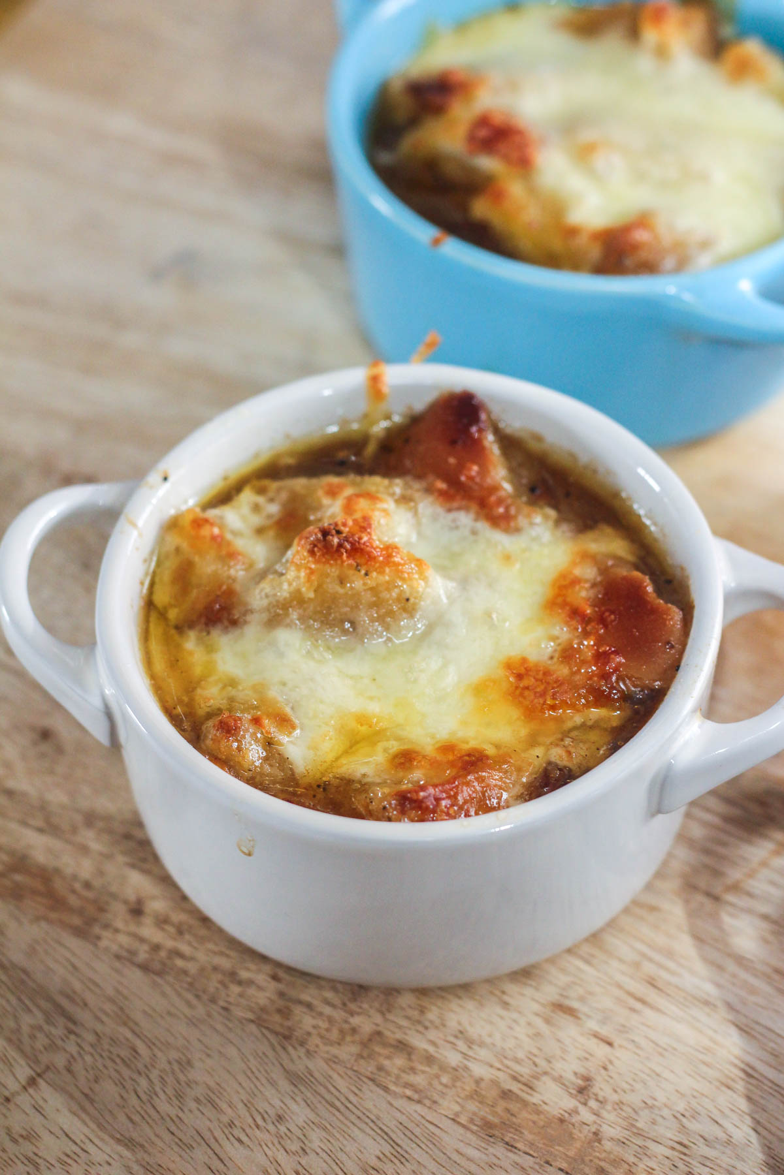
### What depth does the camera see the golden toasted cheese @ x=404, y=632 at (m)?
about 0.326 m

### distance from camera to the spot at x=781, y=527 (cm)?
about 41.0 cm

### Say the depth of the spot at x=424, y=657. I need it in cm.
about 32.3 cm

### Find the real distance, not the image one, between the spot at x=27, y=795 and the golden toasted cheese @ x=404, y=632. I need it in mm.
about 87 mm

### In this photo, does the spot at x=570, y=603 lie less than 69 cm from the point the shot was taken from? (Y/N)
Y

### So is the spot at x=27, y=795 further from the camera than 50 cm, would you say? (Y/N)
N

